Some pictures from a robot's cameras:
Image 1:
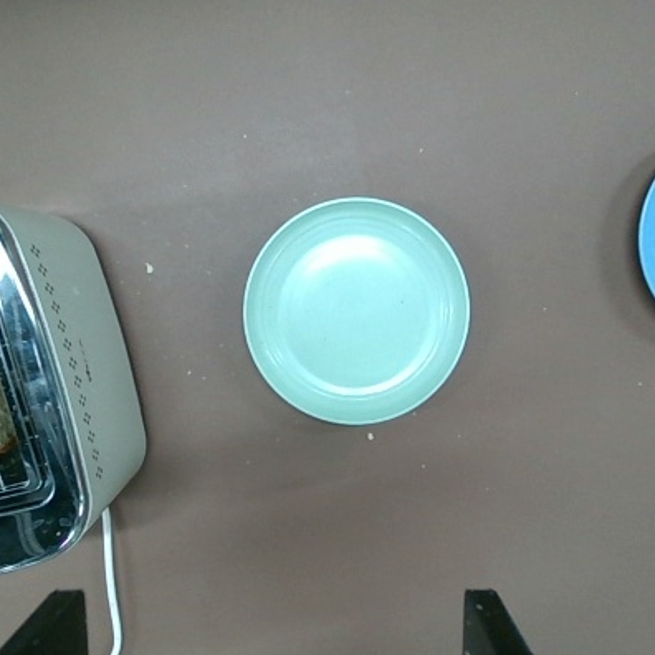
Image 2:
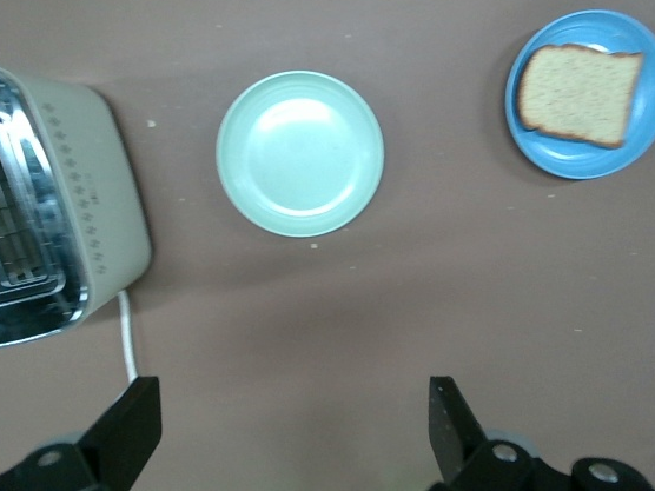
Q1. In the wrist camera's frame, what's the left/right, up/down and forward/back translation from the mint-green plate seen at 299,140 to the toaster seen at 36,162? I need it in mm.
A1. left 216 mm, then down 45 mm, then back 175 mm

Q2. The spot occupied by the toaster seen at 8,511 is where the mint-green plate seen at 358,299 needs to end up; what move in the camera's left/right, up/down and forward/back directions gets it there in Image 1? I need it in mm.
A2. left 238 mm, then down 154 mm, then back 161 mm

